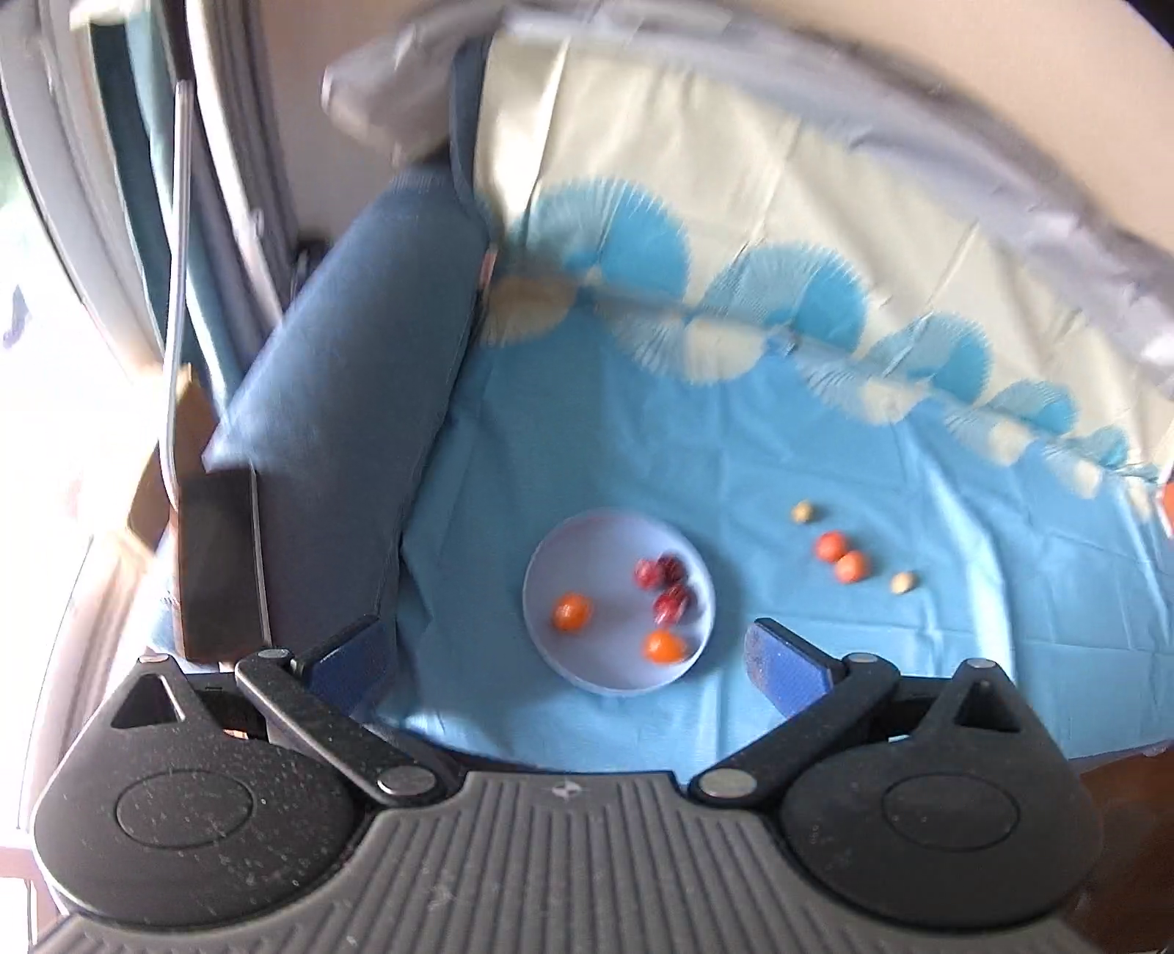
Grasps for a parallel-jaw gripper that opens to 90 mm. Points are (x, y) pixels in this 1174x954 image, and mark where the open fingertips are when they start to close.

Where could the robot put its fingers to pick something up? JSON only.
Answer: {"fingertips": [[644, 621], [704, 660]]}

